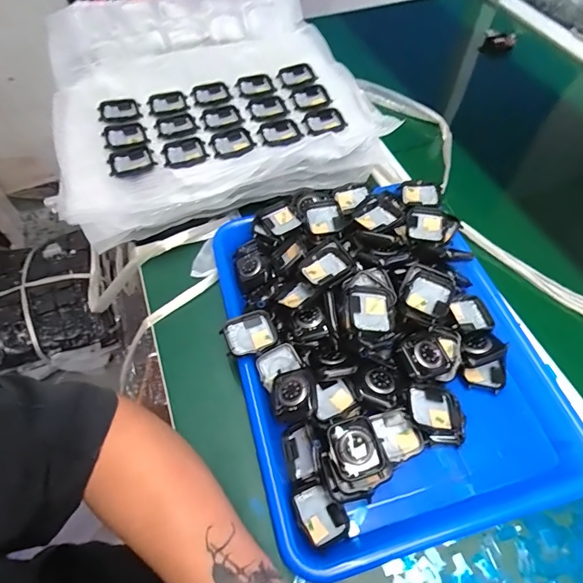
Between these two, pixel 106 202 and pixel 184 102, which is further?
pixel 184 102

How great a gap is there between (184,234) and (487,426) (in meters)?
0.346

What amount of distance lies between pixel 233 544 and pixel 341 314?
184 mm

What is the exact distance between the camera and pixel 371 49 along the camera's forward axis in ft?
3.086

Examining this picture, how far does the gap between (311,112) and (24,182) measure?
4.539ft

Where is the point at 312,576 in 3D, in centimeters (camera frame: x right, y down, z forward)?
(1.4, 19.0, 27.0)

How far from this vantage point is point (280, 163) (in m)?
0.425

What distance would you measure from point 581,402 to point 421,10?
2.839 ft

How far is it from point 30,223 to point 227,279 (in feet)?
4.614

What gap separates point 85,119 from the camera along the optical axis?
48.6 centimetres

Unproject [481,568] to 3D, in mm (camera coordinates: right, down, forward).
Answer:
(137, 200, 292)

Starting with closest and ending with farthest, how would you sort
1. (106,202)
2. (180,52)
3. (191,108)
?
1. (106,202)
2. (191,108)
3. (180,52)

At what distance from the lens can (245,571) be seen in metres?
0.248

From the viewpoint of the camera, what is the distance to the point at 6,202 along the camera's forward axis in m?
1.460

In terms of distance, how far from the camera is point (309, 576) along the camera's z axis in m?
0.270

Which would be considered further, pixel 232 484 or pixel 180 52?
pixel 180 52

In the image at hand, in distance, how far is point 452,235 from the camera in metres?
0.414

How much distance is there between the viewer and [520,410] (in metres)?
0.340

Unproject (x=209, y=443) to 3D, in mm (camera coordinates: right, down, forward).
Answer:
(-74, 137, 366)

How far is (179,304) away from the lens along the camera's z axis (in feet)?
1.372

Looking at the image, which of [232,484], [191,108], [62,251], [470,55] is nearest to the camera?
[232,484]

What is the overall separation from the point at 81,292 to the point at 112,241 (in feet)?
2.319
